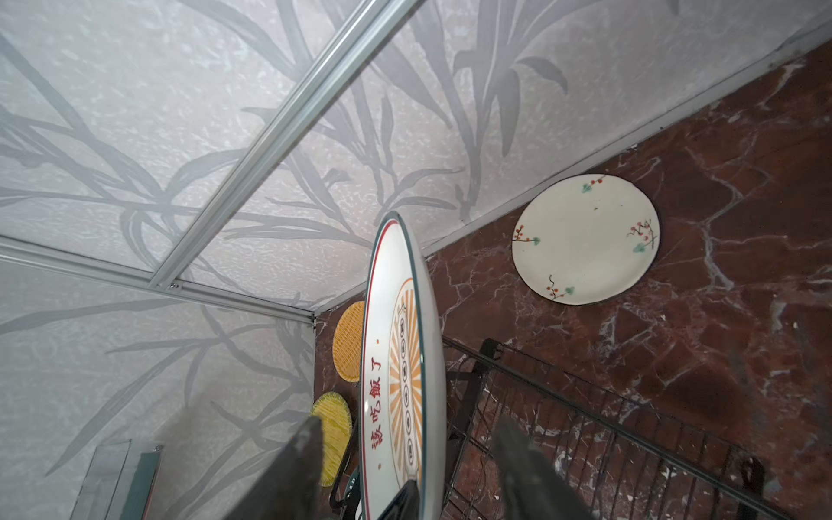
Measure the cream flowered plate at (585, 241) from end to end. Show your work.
Actual size: about 19.1 cm
Edge pixels: (561, 181), (610, 296)
Apparent size = sqrt((610 - 561)^2 + (296 - 181)^2) = 125 px
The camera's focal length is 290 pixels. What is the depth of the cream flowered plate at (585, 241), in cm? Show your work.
Depth = focal length * actual size / apparent size = 290 * 19.1 / 125 = 44.3 cm
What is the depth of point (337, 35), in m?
0.31
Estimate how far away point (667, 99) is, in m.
0.44
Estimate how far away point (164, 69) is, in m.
0.34
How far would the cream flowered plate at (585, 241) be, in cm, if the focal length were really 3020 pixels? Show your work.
Depth = focal length * actual size / apparent size = 3020 * 19.1 / 125 = 461.5 cm
